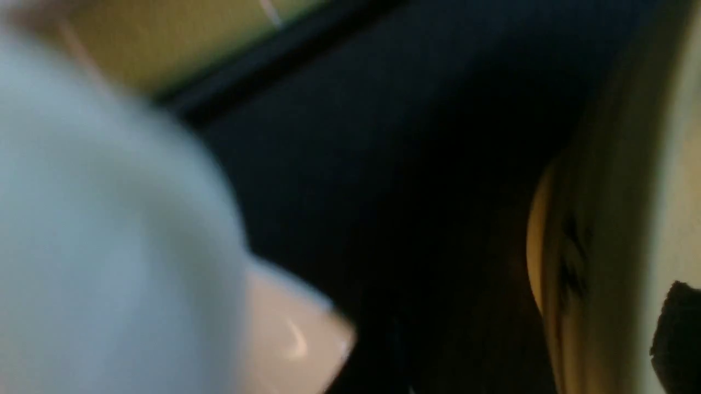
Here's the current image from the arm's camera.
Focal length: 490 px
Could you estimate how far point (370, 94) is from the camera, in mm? From where the picture was taken, point (370, 94) is about 155 millimetres away.
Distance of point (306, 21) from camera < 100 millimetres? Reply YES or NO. NO.
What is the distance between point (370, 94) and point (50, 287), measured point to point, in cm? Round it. The actual distance between point (370, 94) and point (50, 287) is close to 10 centimetres.
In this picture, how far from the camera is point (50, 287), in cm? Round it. Point (50, 287) has a depth from the camera of 11 centimetres.
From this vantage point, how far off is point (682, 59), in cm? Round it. Point (682, 59) lies at roughly 9 centimetres from the camera.
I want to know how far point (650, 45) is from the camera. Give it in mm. Point (650, 45) has a depth from the camera of 98 millimetres.
